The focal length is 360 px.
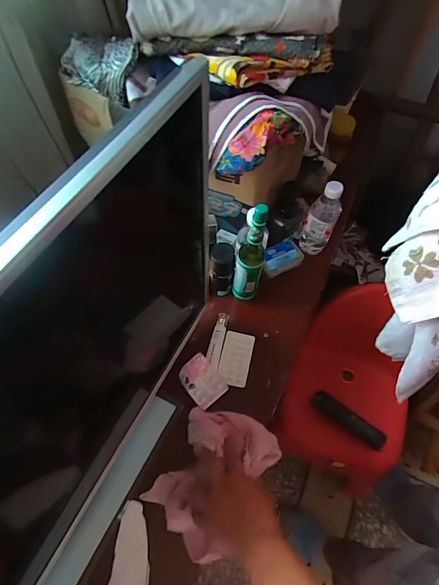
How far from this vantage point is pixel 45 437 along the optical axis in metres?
0.563

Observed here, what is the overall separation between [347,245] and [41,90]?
0.911 m

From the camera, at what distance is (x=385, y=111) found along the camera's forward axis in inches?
40.93

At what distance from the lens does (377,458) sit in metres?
0.863

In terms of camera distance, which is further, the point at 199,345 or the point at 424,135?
the point at 424,135

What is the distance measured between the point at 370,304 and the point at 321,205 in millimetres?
320

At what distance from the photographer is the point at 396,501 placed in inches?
42.15

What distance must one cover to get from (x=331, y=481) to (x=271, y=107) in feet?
3.591

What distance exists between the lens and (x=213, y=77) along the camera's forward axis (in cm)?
53.8

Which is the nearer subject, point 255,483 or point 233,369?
point 255,483

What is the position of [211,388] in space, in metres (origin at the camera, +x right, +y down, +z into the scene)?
(-0.014, 0.168, 0.624)

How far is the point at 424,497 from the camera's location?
105.5cm

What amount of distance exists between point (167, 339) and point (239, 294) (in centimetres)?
16.5

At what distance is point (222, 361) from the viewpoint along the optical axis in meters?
0.655

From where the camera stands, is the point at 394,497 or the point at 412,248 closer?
the point at 412,248

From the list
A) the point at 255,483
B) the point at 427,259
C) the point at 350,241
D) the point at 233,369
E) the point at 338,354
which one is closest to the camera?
the point at 427,259

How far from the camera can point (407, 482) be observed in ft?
3.608

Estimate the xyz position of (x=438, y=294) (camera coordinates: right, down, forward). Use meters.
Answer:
(0.244, 0.003, 0.401)

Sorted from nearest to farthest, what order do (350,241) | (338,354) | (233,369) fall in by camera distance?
(233,369)
(338,354)
(350,241)

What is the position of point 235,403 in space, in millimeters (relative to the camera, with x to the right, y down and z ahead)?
(29, 198, 639)

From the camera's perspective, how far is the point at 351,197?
1.164 m

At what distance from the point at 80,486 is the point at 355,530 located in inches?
35.43

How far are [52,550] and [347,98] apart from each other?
61.52 inches
